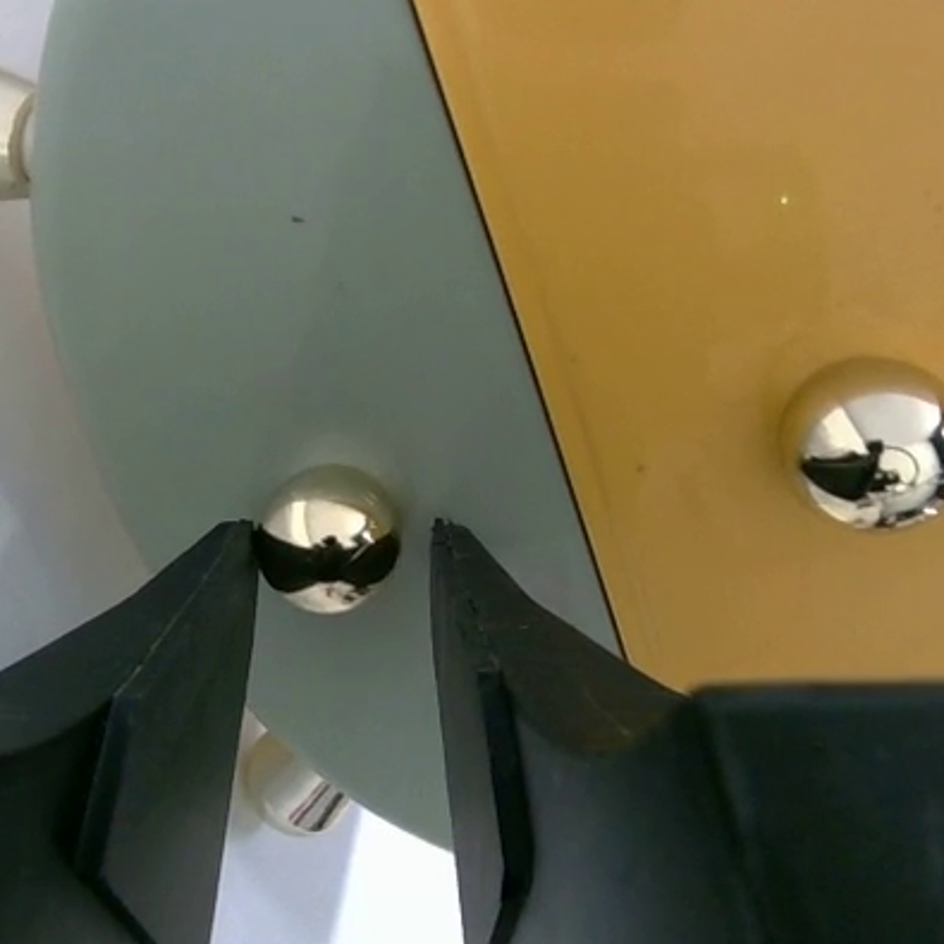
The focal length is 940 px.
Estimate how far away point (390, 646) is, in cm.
16.3
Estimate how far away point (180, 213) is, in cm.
13.0
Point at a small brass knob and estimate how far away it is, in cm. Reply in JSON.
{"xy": [875, 448], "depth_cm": 11.8}
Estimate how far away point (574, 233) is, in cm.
12.3
